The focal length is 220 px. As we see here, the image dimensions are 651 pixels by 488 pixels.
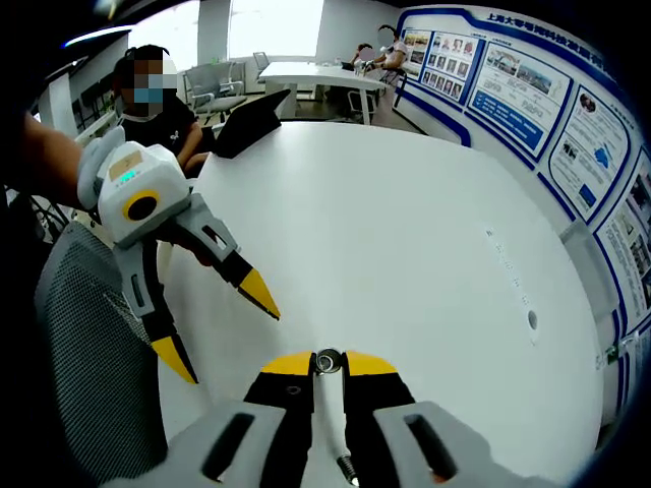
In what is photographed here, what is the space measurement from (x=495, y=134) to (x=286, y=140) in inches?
91.72

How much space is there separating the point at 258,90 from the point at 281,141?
12.966ft

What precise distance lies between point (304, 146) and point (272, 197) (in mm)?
200

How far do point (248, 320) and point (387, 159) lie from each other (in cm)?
45.9

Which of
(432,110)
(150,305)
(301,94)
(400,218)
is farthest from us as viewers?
(301,94)

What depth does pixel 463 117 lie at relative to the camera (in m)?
1.859

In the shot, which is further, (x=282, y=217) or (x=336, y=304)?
(x=282, y=217)

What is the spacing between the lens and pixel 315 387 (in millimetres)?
187

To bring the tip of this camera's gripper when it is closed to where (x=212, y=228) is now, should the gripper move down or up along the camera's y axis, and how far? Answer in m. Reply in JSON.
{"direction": "up", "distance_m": 0.081}

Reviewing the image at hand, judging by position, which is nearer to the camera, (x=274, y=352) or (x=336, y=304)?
(x=274, y=352)

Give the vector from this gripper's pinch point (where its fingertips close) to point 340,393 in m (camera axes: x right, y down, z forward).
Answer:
(0.007, 0.084, 0.060)

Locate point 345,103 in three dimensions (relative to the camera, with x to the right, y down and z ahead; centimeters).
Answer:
(16.8, -156.6, 186.9)

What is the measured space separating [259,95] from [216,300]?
4.324m

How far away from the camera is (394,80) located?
65.71 inches

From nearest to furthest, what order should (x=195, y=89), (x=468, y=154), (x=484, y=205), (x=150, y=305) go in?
(x=150, y=305)
(x=484, y=205)
(x=468, y=154)
(x=195, y=89)

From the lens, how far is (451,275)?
294 mm

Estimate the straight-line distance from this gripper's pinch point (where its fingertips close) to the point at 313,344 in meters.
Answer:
0.100

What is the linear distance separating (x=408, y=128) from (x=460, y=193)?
2.969m

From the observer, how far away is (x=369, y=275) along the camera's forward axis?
0.908 feet

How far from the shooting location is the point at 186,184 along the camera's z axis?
5.08 inches

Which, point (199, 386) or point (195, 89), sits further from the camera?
point (195, 89)

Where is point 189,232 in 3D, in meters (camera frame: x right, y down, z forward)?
(-0.113, -0.016, 0.147)

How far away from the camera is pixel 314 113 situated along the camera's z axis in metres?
2.495

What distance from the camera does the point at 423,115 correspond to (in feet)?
8.349

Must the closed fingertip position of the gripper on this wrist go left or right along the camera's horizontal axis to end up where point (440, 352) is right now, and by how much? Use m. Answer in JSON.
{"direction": "right", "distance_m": 0.135}

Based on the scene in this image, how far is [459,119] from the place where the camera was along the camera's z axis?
6.337 feet

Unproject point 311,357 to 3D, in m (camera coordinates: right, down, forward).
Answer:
(-0.009, 0.052, 0.098)
